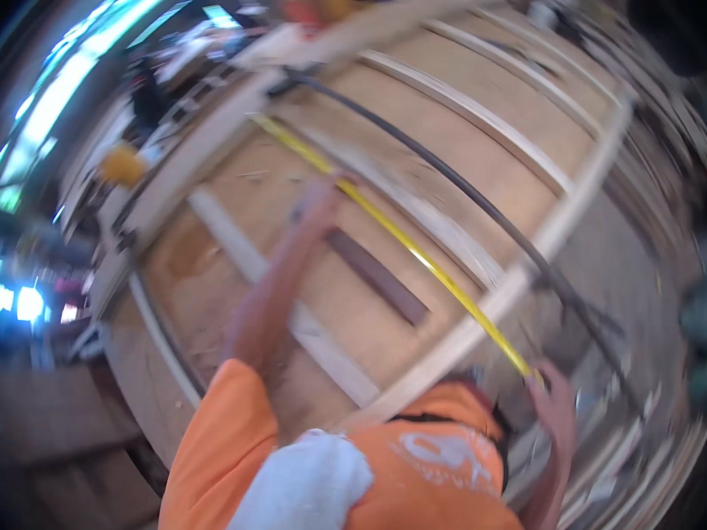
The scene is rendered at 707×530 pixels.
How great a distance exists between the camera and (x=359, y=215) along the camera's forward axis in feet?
1.72

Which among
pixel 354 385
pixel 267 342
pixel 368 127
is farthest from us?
pixel 368 127

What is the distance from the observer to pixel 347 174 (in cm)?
51.1

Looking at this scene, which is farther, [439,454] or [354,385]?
[354,385]

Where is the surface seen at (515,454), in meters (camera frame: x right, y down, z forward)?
(0.800, 0.904, 0.912)

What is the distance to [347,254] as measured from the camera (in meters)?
0.50

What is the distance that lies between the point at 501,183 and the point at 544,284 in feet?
0.75

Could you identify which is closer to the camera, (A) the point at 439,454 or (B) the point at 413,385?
(A) the point at 439,454

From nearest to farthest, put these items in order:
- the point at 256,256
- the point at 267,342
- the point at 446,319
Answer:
the point at 267,342 → the point at 446,319 → the point at 256,256

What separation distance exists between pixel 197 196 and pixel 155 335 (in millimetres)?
343

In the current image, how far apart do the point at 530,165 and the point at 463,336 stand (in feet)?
1.31

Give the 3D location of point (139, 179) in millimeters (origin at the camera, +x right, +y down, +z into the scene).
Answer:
(-811, -346, 768)

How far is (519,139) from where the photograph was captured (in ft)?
1.56

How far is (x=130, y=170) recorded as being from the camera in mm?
754

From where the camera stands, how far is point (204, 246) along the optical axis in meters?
0.56

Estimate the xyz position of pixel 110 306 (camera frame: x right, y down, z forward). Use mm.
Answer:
(-792, 118, 616)

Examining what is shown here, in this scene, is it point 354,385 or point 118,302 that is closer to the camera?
point 354,385

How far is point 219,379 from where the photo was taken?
0.904 ft

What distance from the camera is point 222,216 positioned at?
0.55 m

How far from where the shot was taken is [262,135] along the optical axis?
58.0cm

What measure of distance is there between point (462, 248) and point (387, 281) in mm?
143

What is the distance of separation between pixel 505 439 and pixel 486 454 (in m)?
0.13

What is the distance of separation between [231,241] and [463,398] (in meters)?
0.57
